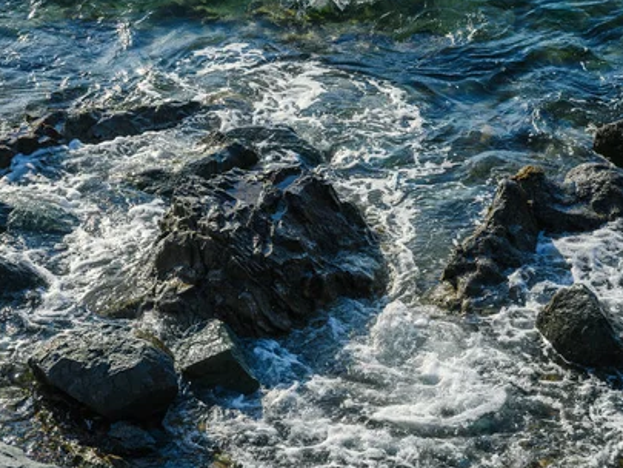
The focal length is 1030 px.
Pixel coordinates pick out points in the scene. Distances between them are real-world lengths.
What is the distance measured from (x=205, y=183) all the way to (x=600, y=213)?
455cm

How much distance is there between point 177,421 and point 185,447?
0.38 m

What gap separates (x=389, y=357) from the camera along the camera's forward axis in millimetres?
9548

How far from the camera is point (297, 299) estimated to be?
10.3m

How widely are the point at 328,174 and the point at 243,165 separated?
3.92 ft

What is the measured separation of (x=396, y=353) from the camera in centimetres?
961

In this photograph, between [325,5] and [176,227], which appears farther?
[325,5]

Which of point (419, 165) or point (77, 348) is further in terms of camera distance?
point (419, 165)

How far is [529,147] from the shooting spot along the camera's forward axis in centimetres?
1401

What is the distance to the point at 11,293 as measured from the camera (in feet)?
34.3

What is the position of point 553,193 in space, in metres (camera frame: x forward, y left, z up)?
(12.18, -2.83, 0.48)

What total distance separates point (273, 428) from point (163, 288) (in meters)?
2.30

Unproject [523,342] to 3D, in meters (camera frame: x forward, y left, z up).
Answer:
(9.80, -2.00, -1.02)

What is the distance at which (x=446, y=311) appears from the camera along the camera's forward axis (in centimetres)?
1033

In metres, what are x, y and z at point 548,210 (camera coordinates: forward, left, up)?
(11.89, -2.71, 0.27)

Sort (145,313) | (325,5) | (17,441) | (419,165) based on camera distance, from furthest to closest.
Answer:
(325,5), (419,165), (145,313), (17,441)

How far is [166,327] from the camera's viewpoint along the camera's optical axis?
9.90 m

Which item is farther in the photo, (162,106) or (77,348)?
(162,106)

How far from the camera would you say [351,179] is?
13165 millimetres

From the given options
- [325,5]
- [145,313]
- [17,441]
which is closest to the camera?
[17,441]

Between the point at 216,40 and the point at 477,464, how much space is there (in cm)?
1141

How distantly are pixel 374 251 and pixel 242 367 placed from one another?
2.78 metres

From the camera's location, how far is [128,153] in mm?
13791
